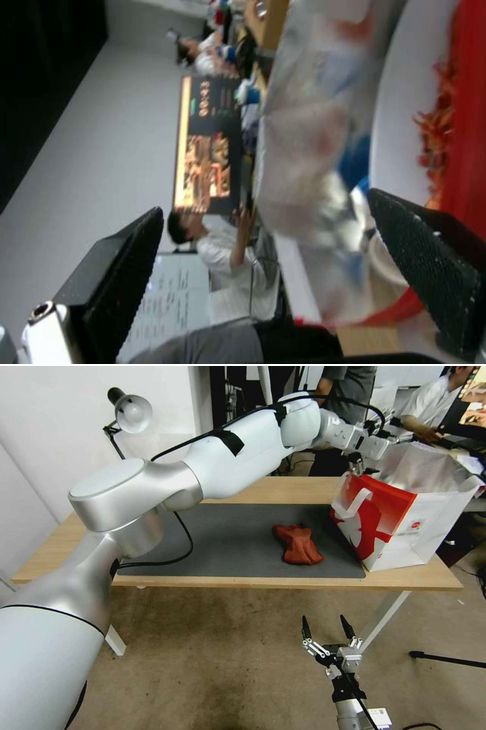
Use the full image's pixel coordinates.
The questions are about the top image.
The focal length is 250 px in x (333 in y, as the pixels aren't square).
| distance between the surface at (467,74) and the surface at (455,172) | 0.042 m. |
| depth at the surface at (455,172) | 0.145 m. |
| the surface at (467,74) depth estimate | 0.141 m. |
